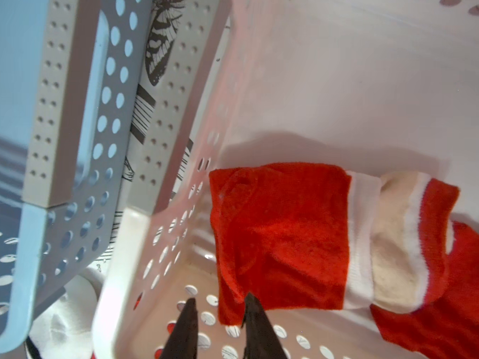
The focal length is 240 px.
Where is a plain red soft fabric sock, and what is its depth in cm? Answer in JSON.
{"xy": [280, 205], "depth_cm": 13.2}
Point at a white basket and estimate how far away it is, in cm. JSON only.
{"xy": [372, 80], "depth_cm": 14.7}
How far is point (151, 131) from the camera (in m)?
0.083
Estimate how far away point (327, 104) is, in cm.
15.1
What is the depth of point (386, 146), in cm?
14.9
